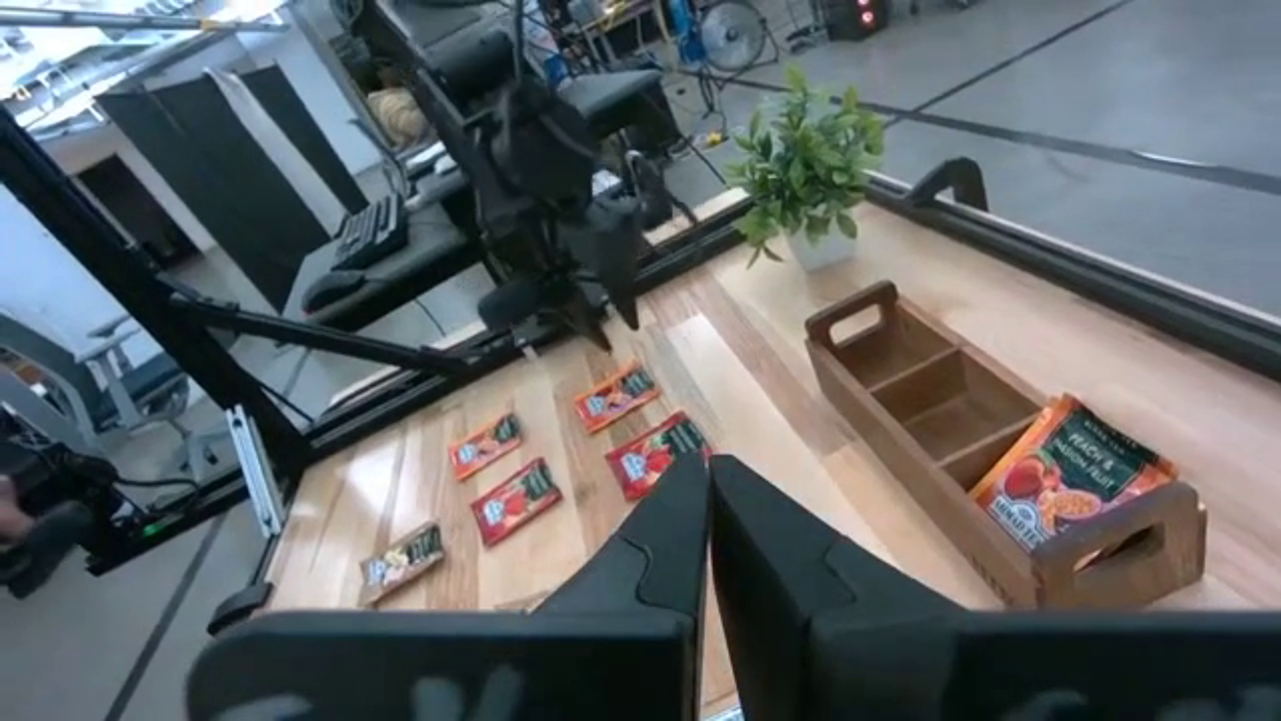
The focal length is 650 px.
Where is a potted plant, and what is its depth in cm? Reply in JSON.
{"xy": [811, 149], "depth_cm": 55.8}
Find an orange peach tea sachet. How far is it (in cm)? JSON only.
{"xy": [1073, 469], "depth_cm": 30.1}
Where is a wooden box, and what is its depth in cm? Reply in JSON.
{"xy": [941, 409], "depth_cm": 42.1}
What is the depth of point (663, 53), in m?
4.754
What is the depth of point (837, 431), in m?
0.461
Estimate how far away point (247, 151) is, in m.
4.099
